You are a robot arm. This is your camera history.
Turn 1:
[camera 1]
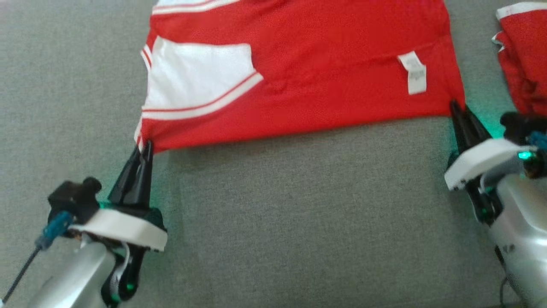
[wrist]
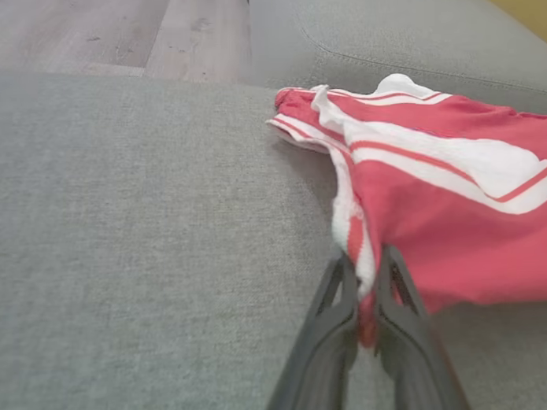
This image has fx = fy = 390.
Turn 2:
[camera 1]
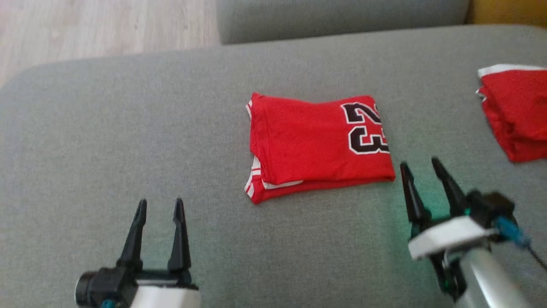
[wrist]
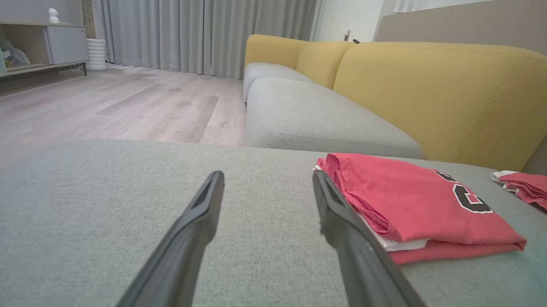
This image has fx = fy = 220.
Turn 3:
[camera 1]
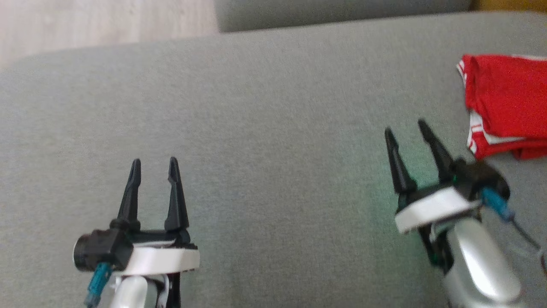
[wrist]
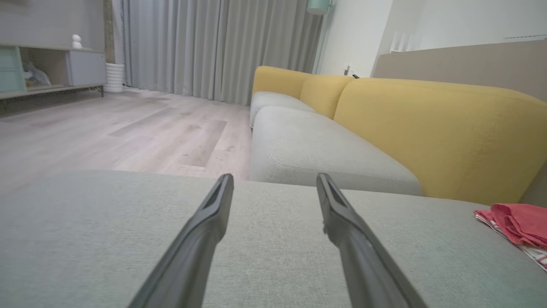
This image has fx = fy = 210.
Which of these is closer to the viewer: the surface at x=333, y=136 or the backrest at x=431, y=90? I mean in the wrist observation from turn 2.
the surface at x=333, y=136
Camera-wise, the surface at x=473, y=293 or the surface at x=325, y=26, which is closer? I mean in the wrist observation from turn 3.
the surface at x=473, y=293
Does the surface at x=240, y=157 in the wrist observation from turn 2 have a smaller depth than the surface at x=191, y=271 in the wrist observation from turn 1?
nope
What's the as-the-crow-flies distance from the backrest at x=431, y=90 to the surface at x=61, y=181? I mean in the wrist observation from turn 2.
1008 mm
